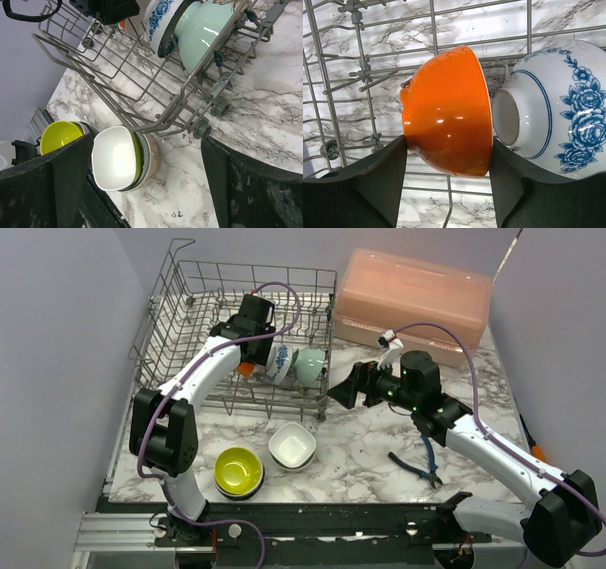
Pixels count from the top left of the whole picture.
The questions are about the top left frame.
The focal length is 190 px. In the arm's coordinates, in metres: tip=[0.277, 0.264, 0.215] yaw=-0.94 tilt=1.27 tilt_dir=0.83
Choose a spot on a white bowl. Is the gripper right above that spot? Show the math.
White bowl: pixel (113, 159)
Spot straight below the gripper: (214, 160)
Gap right in the image ≈ -0.172 m
Gap up in the image ≈ 0.008 m
Image right, in the arm's axes = (cos(yaw), sin(yaw)) = (cos(-0.94), sin(-0.94)) = (0.590, -0.808)
Image up, in the arm's axes = (-sin(yaw), cos(yaw)) = (0.808, 0.590)
Move = gap right × image right + gap up × image up = -0.172 × (0.590, -0.808) + 0.008 × (0.808, 0.590) = (-0.095, 0.144) m
New position = tip + move = (0.277, 0.264) + (-0.095, 0.144) = (0.182, 0.408) m
Length of the move = √((-0.095)² + 0.144²) = 0.173 m
Lined up (within 0.02 m)? 0.173 ≥ 0.02, so no
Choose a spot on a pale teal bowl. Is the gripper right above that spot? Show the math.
Pale teal bowl: pixel (203, 33)
Spot straight below the gripper: (214, 160)
Gap right in the image ≈ 0.041 m (as if seen from straight overhead; perspective puts the point's pixel left of the landing spot)
Gap up in the image ≈ 0.139 m
Image right, in the arm's axes = (cos(yaw), sin(yaw)) = (cos(-0.94), sin(-0.94)) = (0.590, -0.808)
Image up, in the arm's axes = (-sin(yaw), cos(yaw)) = (0.808, 0.590)
Move = gap right × image right + gap up × image up = 0.041 × (0.590, -0.808) + 0.139 × (0.808, 0.590) = (0.137, 0.049) m
New position = tip + move = (0.277, 0.264) + (0.137, 0.049) = (0.414, 0.313) m
Length of the move = √(0.137² + 0.049²) = 0.145 m
Lined up (within 0.02 m)? 0.145 ≥ 0.02, so no
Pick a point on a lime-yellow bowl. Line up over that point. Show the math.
Lime-yellow bowl: pixel (59, 135)
Spot straight below the gripper: (214, 160)
Gap right in the image ≈ -0.317 m
Gap up in the image ≈ 0.068 m
Image right, in the arm's axes = (cos(yaw), sin(yaw)) = (cos(-0.94), sin(-0.94)) = (0.590, -0.808)
Image up, in the arm's axes = (-sin(yaw), cos(yaw)) = (0.808, 0.590)
Move = gap right × image right + gap up × image up = -0.317 × (0.590, -0.808) + 0.068 × (0.808, 0.590) = (-0.132, 0.296) m
New position = tip + move = (0.277, 0.264) + (-0.132, 0.296) = (0.145, 0.560) m
Length of the move = √((-0.132)² + 0.296²) = 0.324 m
Lined up already (within 0.02 m)? 0.324 ≥ 0.02, so no
